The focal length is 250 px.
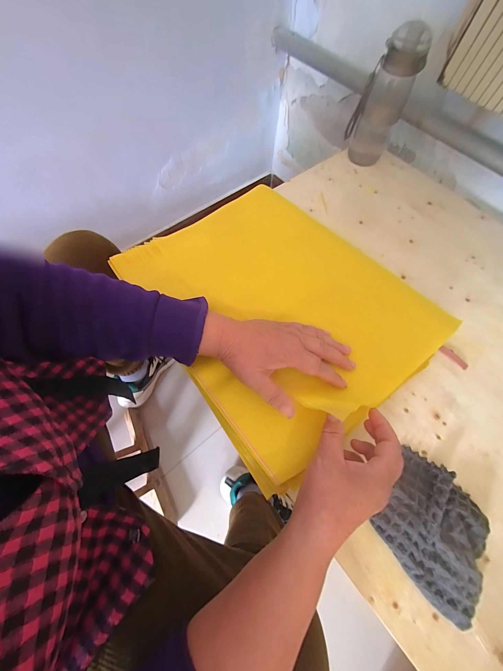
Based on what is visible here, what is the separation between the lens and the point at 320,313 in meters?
0.330

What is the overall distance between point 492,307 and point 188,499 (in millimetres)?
768

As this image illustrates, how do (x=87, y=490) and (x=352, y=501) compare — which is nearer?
(x=352, y=501)

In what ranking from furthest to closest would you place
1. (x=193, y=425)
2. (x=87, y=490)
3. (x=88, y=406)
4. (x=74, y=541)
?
(x=193, y=425) > (x=88, y=406) > (x=87, y=490) > (x=74, y=541)

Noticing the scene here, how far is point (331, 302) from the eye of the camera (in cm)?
33.8

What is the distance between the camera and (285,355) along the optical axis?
26.7 cm

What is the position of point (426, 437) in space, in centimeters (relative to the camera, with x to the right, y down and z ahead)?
(22.8, 13.3, 33.0)

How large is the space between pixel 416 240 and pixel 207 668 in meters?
0.613

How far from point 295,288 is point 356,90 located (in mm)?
640

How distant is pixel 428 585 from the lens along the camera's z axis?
0.260 meters

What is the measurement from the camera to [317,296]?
0.342 m

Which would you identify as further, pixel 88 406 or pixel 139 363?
pixel 139 363

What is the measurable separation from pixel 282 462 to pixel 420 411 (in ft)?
0.717

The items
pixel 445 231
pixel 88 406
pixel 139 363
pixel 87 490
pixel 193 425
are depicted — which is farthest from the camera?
pixel 193 425

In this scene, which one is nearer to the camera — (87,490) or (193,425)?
(87,490)

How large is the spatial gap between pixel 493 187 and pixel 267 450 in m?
0.719

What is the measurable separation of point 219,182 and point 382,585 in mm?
1010

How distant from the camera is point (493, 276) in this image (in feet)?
1.467

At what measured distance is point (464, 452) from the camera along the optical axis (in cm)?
32.4

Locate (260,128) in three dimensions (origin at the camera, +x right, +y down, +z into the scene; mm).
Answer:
(29, -684, 837)

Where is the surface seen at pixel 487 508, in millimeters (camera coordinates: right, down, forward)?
(281, 206, 301)

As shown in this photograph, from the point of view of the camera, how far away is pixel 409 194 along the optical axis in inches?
20.82

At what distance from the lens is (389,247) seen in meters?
0.466
